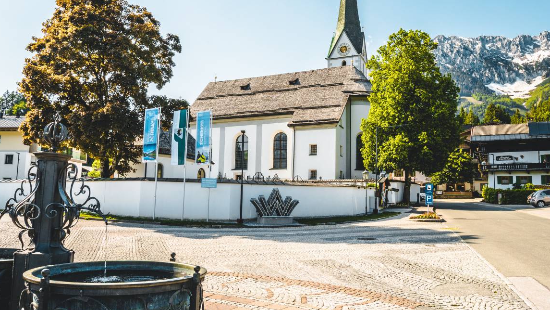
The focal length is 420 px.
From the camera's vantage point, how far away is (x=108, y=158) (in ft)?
85.2

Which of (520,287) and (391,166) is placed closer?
(520,287)

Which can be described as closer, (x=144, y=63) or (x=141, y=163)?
(x=144, y=63)

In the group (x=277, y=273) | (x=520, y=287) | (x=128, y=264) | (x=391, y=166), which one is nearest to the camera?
(x=128, y=264)

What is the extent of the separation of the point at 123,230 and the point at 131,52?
12.4 metres

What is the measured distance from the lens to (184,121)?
2379 cm

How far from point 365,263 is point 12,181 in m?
30.2

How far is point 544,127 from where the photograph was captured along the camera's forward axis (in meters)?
62.2

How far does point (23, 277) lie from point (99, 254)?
8.48 meters

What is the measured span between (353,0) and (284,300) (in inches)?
2106

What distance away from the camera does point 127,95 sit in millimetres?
26665

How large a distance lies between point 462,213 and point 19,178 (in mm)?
41879

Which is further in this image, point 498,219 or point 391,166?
point 391,166

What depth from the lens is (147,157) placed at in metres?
23.0

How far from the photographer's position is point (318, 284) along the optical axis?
7.40 m

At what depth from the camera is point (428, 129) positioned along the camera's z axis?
34113 mm

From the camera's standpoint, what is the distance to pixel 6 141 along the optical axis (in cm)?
5088

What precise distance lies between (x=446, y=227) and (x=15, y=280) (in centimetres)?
1823

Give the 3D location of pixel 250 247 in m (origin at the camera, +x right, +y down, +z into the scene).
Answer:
(-0.75, 2.83, 12.87)

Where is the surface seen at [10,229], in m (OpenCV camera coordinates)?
(-9.75, 2.76, 15.58)

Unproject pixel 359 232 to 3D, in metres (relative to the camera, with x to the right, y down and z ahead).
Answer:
(3.55, 3.26, 17.73)

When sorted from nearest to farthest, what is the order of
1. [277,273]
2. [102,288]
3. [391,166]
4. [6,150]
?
[102,288], [277,273], [391,166], [6,150]

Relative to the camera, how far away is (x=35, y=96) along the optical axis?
83.2ft
